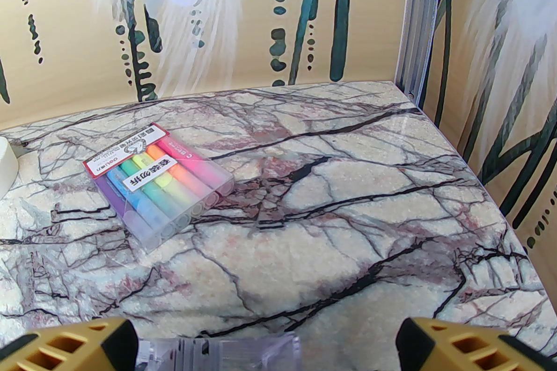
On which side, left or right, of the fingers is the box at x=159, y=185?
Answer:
left
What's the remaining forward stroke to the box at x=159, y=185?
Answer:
15.8 centimeters
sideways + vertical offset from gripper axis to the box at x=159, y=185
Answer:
left: 9.5 centimeters, then down: 4.8 centimeters
